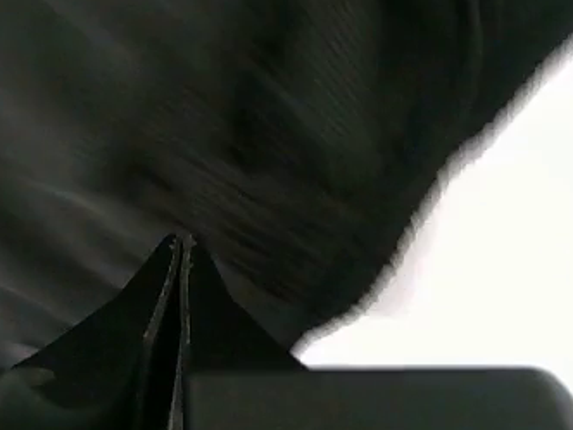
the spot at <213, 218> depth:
7 inches
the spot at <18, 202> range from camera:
8 inches
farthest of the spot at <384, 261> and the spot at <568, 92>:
The spot at <384, 261>
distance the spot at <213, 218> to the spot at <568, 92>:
4 inches
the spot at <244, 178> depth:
7 inches
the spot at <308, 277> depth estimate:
8 inches
